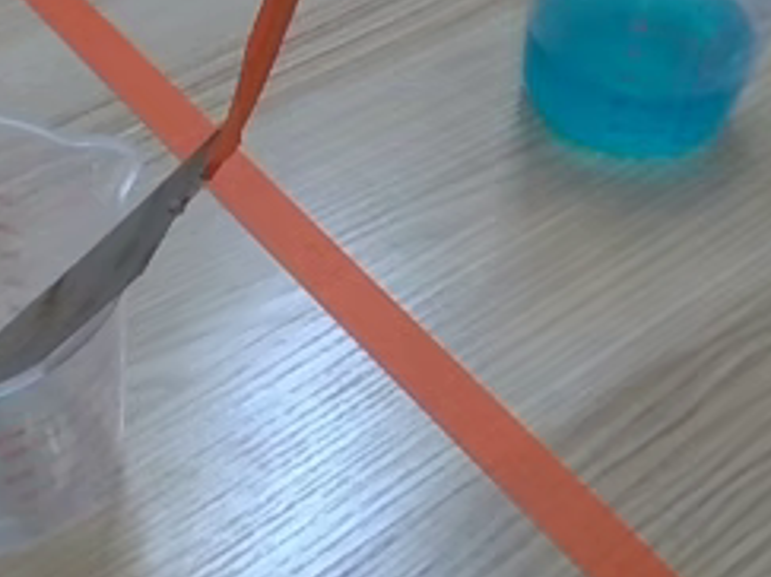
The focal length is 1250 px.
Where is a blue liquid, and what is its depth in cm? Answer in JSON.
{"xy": [642, 58], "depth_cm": 40.0}
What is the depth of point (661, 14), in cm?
38.9
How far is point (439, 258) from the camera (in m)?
0.405
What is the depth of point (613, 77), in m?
0.408
